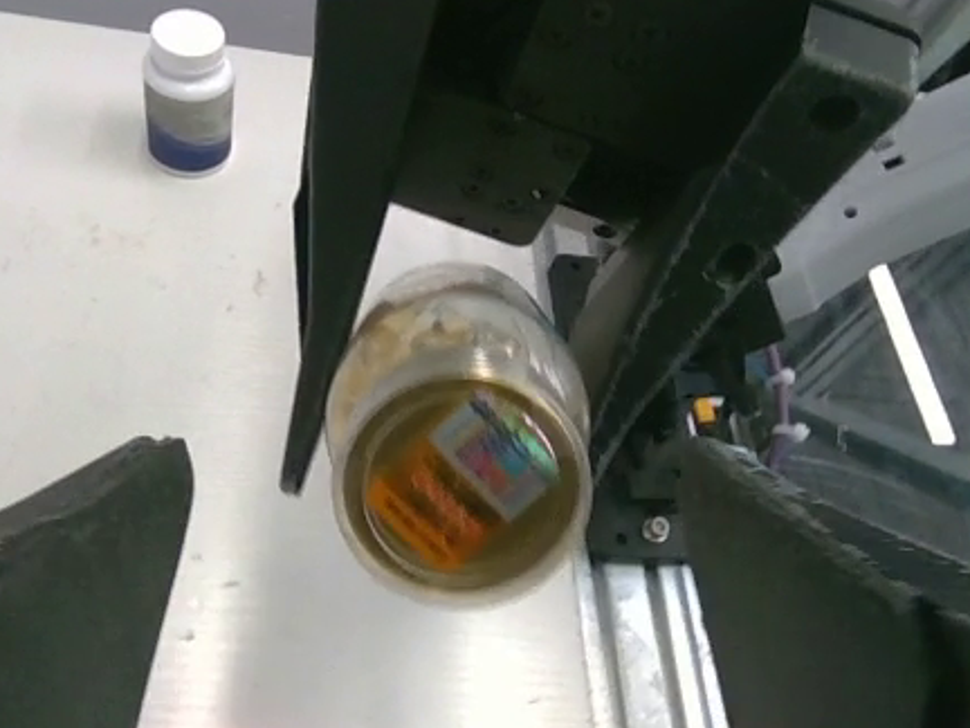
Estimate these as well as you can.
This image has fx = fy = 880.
The small white bottle seen at (187,64): how far in front of the fingers, along the direction the hand points (centimetres)?
Answer:
Roughly 33.4 cm.
What left-right shift would put the TCP in line with the small white bottle seen at (187,64) (centimetres)?
Answer:
Left 13.4 cm.
